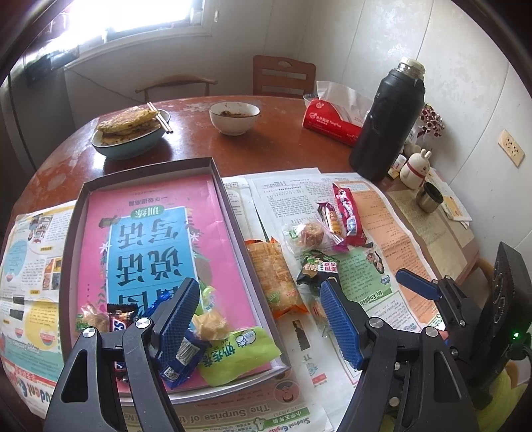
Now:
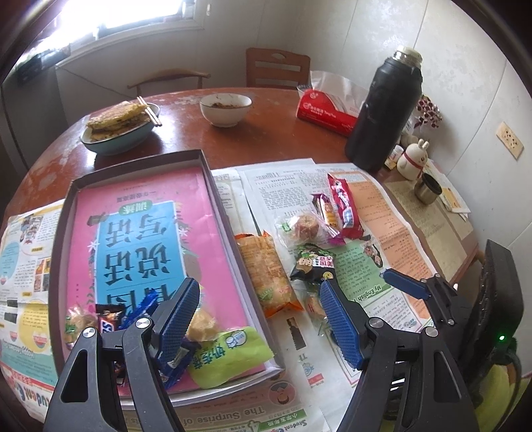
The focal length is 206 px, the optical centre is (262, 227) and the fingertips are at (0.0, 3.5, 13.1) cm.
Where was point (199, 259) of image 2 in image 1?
[210, 263]
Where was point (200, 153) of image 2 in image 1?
[211, 160]
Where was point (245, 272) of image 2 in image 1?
[255, 276]
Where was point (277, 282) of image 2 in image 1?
[284, 286]
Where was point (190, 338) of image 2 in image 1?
[201, 337]
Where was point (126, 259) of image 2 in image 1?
[138, 261]
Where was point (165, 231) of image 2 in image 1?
[176, 236]
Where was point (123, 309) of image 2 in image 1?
[135, 309]
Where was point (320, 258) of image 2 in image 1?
[324, 264]
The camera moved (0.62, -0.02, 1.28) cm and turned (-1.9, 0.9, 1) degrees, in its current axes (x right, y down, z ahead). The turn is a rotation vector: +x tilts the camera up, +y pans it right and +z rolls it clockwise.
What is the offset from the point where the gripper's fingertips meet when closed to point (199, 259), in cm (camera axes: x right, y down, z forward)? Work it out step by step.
Match in image 1: (210, 263)
Lens distortion: small
Without the rotation = (210, 263) rotated by (1.9, -0.9, -1) degrees = (207, 257)
Parallax in x = 207 - 199 = 8 px, too small to triangulate
Depth ≈ 21.4 cm
Right of the camera ≈ -6.8 cm
Down from the camera ≈ 3.5 cm
From the fingertips = (right, down, depth) - fingertips = (-6.8, 3.5, 21.4) - (0.0, 3.5, 13.1) = (-6.8, 0.0, 8.3) cm
Would the fingertips close on that exact spot? no
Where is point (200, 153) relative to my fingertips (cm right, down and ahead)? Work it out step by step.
Match in image 1: (211, 160)
Lens distortion: small
Without the rotation = (211, 160) rotated by (1.9, -0.9, -1) degrees = (206, 153)
Parallax in x = 206 - 200 = 6 px, too small to triangulate
Depth ≈ 28.0 cm
Right of the camera ≈ -9.0 cm
Down from the camera ≈ -11.0 cm
From the fingertips = (right, down, depth) - fingertips = (-9.0, -11.0, 28.0) - (0.0, 3.5, 13.1) = (-9.0, -14.5, 14.9) cm
Would the fingertips close on that exact spot? no
